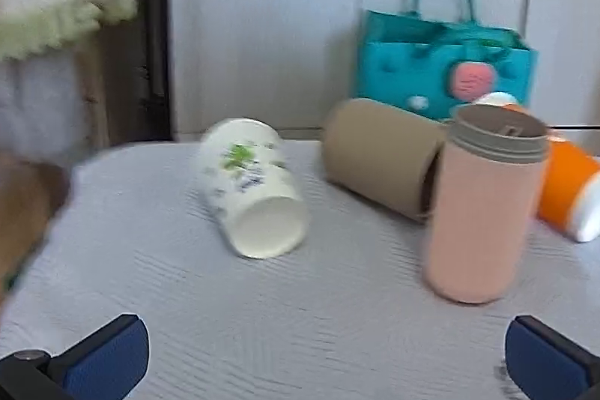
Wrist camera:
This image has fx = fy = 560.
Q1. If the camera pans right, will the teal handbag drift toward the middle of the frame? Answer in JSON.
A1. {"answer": "yes"}

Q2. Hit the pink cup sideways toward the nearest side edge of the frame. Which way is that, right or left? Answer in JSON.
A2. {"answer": "right"}

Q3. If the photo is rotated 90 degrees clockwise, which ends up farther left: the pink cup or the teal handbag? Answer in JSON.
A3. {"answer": "the pink cup"}

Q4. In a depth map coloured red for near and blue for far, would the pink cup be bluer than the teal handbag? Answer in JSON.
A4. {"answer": "no"}

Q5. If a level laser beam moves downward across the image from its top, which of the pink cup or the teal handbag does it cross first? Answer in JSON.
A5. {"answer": "the teal handbag"}

